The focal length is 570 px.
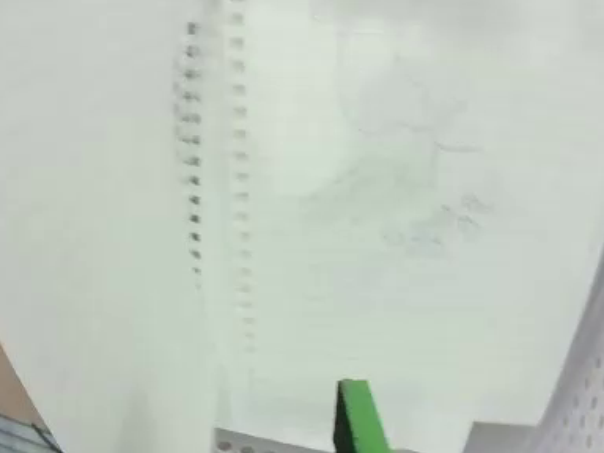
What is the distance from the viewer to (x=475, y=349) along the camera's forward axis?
22.7 cm

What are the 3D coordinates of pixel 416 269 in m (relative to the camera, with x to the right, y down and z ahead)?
(0.044, 0.016, 0.215)

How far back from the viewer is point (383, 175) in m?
0.200

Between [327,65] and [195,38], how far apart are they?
46 millimetres

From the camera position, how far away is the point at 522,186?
0.193 meters

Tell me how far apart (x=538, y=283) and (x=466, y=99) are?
7.8cm

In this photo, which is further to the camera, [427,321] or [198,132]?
[427,321]

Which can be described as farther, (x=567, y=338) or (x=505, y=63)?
(x=567, y=338)

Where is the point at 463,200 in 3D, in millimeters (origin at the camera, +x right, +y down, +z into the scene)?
(58, -10, 199)

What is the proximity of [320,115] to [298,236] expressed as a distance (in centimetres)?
4.8

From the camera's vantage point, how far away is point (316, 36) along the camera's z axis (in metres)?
0.181

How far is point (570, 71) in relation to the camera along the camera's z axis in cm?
17.2

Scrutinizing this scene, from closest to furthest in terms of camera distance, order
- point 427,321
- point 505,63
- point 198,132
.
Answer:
point 505,63
point 198,132
point 427,321

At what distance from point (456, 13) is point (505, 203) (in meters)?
0.070

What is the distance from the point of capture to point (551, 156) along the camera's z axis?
0.613ft

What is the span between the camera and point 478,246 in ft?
0.678

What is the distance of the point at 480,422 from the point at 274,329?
4.15 inches

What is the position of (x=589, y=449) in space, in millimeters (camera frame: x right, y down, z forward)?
(118, 88, 200)

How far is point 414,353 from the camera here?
0.232 meters

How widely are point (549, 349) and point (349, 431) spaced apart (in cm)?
13.6

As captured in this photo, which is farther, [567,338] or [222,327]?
[222,327]

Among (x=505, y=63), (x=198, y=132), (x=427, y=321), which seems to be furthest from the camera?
(x=427, y=321)

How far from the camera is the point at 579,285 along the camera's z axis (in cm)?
20.6
